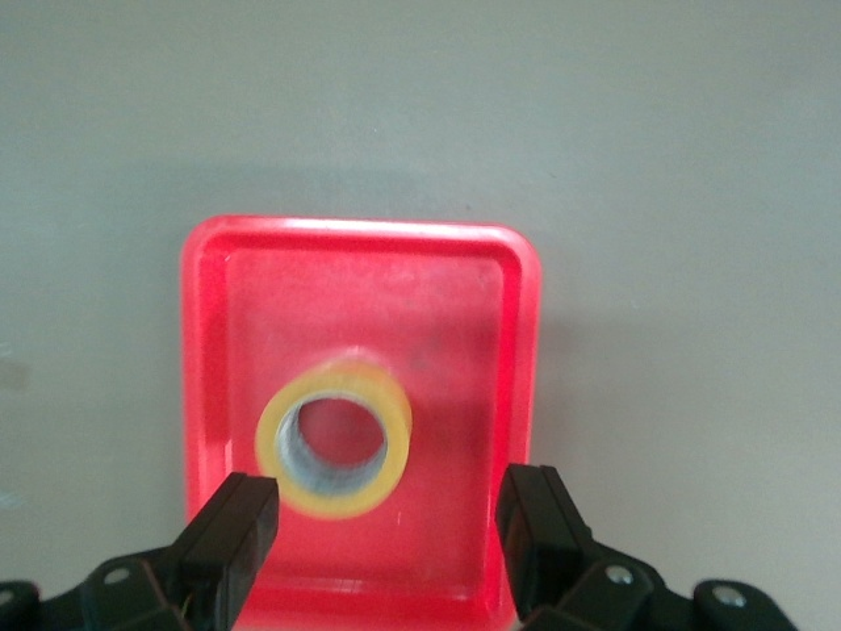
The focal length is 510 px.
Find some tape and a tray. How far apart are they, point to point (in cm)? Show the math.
Tape: at (396, 441), depth ~ 37.6 cm
Tray: at (518, 393), depth ~ 38.2 cm
Difference across the image ~ 9.8 cm
Depth difference = 38.2 - 37.6 = 0.6 cm
Total distance = sqrt(difference across the image**2 + depth difference**2) = sqrt(9.8**2 + 0.6**2) = 9.8 cm
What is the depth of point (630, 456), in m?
0.41
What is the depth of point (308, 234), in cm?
37.7
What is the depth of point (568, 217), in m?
0.39
